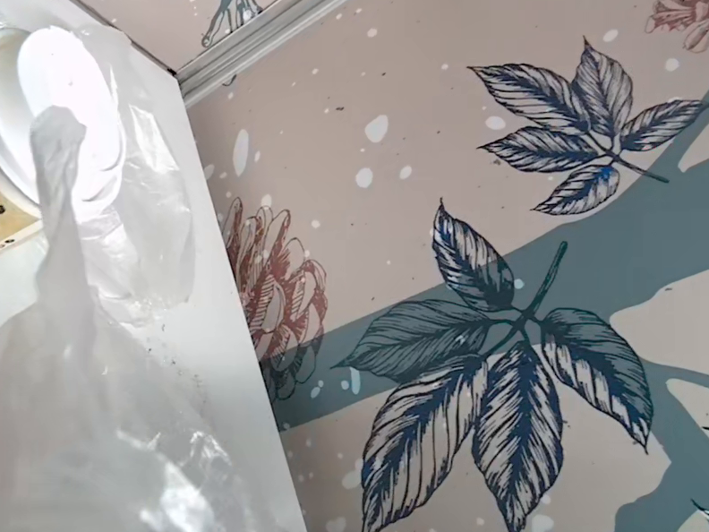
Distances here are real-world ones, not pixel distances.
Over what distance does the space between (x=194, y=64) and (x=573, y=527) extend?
0.718 m

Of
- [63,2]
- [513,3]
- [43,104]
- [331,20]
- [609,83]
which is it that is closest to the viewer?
[43,104]

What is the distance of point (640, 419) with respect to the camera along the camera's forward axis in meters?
0.669

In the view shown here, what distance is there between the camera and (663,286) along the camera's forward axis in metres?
0.673

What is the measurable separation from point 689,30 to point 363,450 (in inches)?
20.65

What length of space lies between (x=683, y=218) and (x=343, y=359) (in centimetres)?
35.9

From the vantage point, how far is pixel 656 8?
0.717 metres

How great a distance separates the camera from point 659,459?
662mm

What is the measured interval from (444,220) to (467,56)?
189 millimetres

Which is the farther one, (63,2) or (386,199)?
(386,199)

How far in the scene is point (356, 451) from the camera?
0.760 meters

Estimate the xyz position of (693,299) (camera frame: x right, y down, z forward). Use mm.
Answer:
(287, 24, 666)

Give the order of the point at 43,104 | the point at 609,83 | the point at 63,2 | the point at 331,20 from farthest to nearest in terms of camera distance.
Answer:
the point at 331,20
the point at 609,83
the point at 63,2
the point at 43,104

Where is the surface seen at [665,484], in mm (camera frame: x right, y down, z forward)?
(257, 178, 658)

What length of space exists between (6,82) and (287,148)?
64.5 cm

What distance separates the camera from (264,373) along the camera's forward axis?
0.819 meters

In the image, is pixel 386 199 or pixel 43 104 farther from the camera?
pixel 386 199

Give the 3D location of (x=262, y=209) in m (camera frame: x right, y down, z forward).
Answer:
(-0.132, -0.075, 0.849)

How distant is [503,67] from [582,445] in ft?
1.257

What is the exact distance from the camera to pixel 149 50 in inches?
33.06

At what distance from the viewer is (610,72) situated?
719 millimetres

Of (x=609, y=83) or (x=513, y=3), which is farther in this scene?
(x=513, y=3)

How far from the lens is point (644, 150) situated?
0.694 metres
